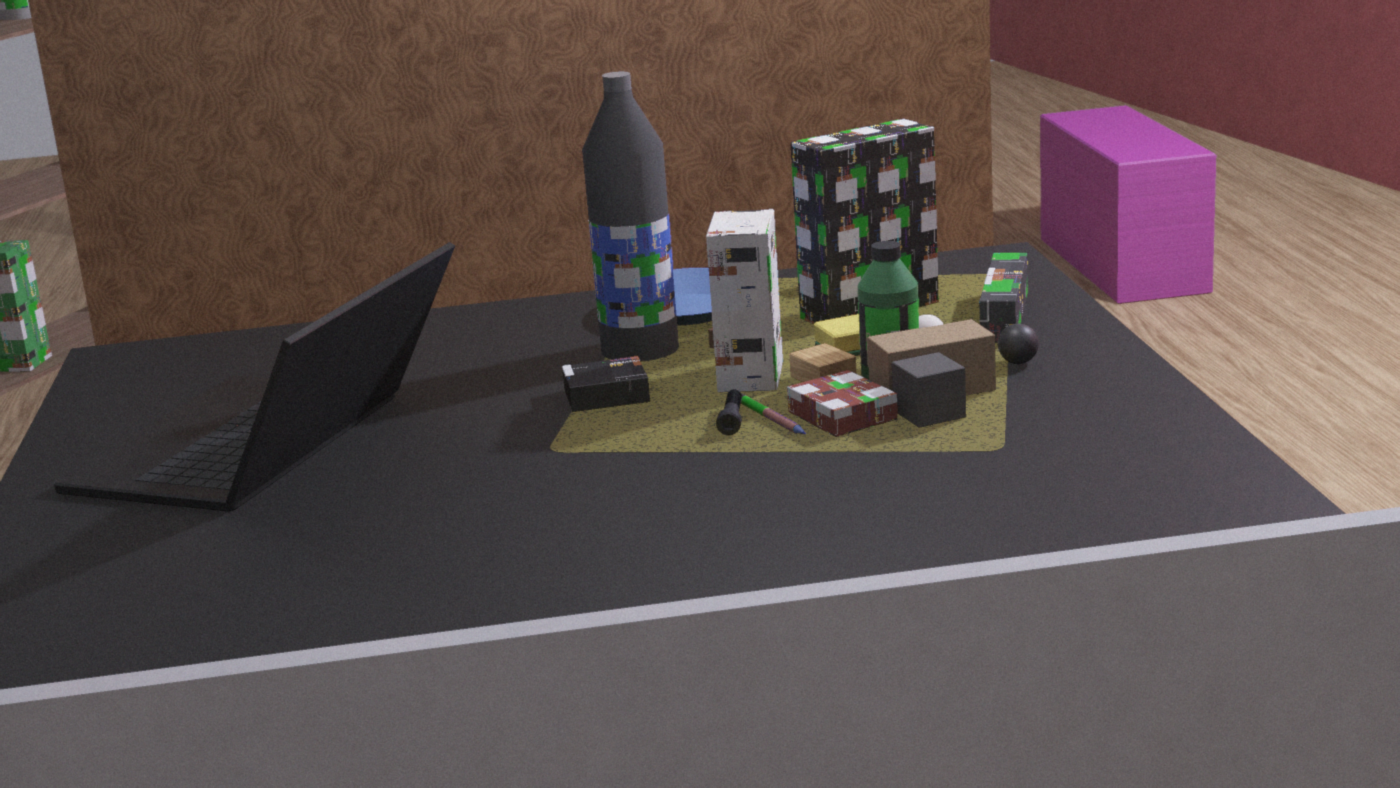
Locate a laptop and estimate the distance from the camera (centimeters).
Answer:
(293, 410), 175.8 centimeters

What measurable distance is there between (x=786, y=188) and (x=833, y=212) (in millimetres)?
455

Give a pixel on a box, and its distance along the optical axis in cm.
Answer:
(862, 210), 209.8 cm

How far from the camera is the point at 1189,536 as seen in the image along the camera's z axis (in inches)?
48.60

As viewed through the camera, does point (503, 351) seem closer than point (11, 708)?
No

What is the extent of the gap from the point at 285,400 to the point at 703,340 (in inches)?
21.96

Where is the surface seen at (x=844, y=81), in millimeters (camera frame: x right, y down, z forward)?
(192, -415, 2488)

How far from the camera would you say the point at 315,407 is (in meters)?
1.81

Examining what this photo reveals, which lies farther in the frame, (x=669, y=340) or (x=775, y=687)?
(x=669, y=340)

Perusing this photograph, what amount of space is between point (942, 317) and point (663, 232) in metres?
0.34

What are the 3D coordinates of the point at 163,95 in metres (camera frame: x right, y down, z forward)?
(-0.678, -0.377, 2.366)

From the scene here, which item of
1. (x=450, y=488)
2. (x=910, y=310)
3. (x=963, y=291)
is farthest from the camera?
(x=963, y=291)

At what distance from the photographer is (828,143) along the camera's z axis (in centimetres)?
207.6

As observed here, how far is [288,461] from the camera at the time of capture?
1.82 meters

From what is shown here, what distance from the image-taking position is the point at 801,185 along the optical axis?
2098 millimetres

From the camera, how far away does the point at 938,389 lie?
1.82 meters

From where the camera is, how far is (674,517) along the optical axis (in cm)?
167.2

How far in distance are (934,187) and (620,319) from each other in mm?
396

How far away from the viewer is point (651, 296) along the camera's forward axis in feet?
6.72
